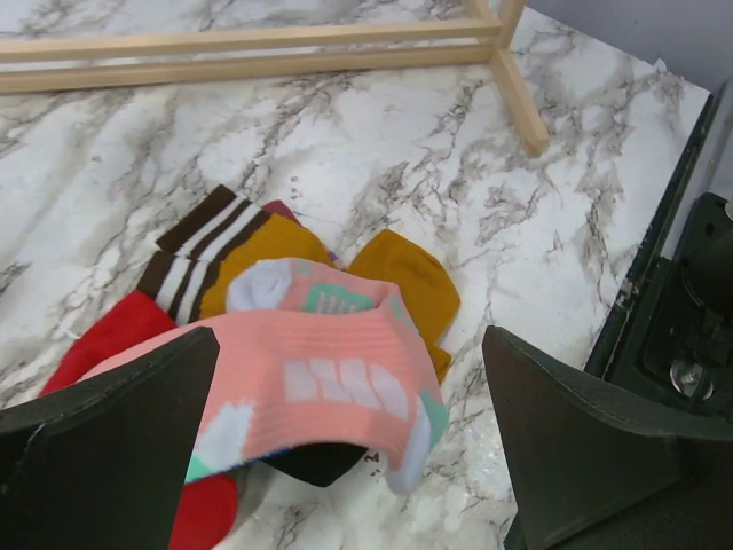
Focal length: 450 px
1. The fabric @ 301,378 is the goal: which vertical direction on screen gets the sock @ 391,258 there?
Down
2. If the sock @ 391,258 is the reference, is the fabric @ 301,378 closer to the camera or farther away?
Closer
3. fingertips to the left of the fabric @ 301,378?
No
